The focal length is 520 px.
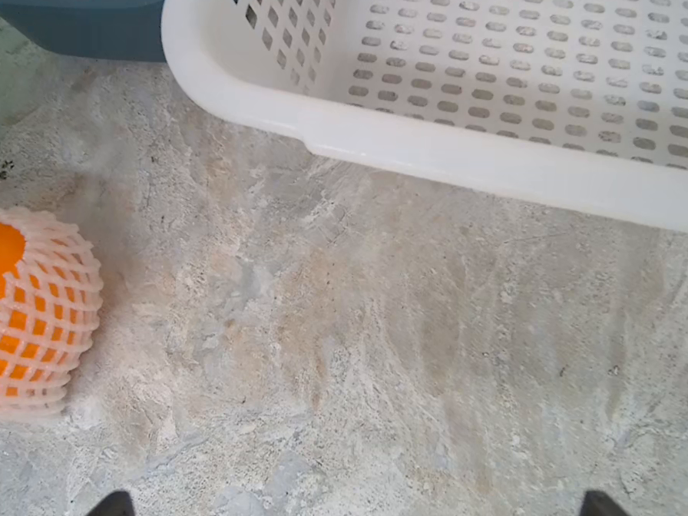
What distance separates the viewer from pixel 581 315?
0.24 meters

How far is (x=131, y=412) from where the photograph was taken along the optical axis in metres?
0.26

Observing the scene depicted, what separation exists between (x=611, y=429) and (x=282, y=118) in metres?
0.19

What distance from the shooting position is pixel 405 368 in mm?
248

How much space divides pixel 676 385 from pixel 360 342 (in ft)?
0.46

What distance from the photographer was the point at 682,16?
0.26 metres

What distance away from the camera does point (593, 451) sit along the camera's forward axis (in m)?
0.23

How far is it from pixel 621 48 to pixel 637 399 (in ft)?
0.53

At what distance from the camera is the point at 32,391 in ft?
0.79

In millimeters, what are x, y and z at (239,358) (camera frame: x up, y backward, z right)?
(-45, -259, -51)

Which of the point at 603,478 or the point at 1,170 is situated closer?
the point at 603,478

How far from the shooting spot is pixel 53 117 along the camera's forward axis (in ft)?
0.98

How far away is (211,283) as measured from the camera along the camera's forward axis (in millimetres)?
268

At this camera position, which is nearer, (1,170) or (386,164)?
(386,164)

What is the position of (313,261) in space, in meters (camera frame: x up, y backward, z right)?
(-0.001, -0.263, -0.015)

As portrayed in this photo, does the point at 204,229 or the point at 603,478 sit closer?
the point at 603,478

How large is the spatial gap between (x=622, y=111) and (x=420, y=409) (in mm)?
168

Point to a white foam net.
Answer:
[35, 362]
